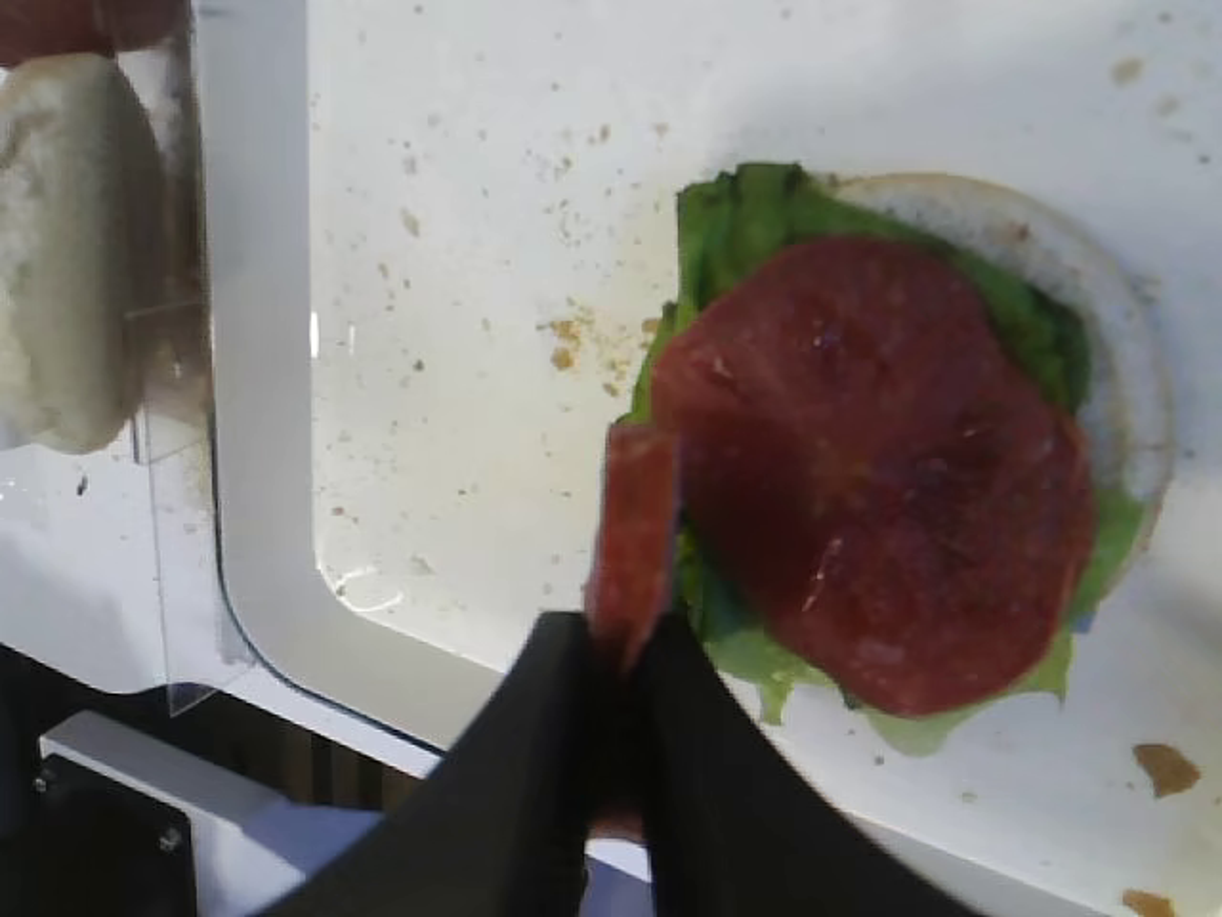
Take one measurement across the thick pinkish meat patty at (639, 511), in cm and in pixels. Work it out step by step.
Real size ≈ 2.8 cm
Endpoints: (617, 665), (652, 426)
Size in pixels = √((652 − 617)² + (665 − 426)²) = 242 px
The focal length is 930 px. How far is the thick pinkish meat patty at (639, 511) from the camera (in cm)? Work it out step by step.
Depth = focal length × real size / size in pixels = 930 × 2.8 / 242 = 10.8 cm
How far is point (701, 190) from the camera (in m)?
0.172
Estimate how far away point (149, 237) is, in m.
0.238
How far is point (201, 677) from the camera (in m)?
0.285
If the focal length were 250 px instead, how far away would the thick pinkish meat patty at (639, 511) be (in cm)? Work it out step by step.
Depth = focal length × real size / size in pixels = 250 × 2.8 / 242 = 2.9 cm
